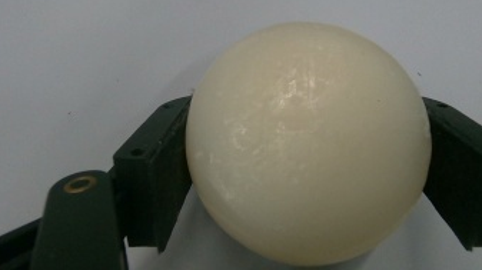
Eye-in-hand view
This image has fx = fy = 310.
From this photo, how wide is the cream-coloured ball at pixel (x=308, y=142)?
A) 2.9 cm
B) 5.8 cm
B
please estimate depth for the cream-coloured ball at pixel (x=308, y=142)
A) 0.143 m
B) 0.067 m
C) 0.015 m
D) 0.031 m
B
